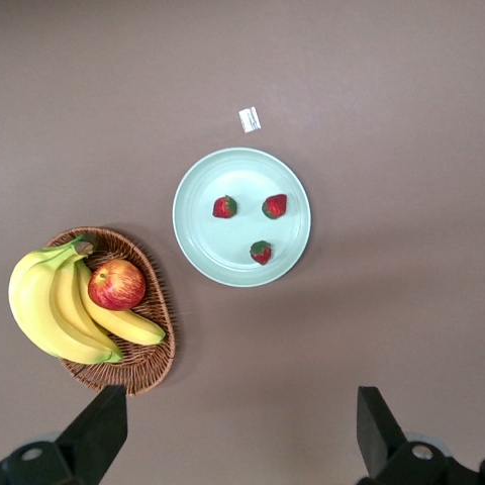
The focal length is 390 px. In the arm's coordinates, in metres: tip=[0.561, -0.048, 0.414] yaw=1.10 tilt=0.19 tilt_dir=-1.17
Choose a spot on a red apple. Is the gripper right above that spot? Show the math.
Red apple: at (115, 283)
Spot straight below the gripper: (295, 223)
Offset right in the picture ~ -0.247 m
Offset up in the picture ~ -0.072 m
Picture right, in the arm's axes = (cos(yaw), sin(yaw)) = (cos(1.10), sin(1.10)) = (0.454, 0.891)
Picture up, in the arm's axes = (-sin(yaw), cos(yaw)) = (-0.891, 0.454)
Move = offset right * picture right + offset up * picture up = -0.247 * (0.454, 0.891) + (-0.072) * (-0.891, 0.454) = (-0.048, -0.253) m
Target = tip + move = (0.561, -0.048) + (-0.048, -0.253) = (0.513, -0.301) m
Distance to move = sqrt((-0.048)**2 + (-0.253)**2) = 0.258 m
Lined up (within 0.02 m)? 0.258 >= 0.02, so no
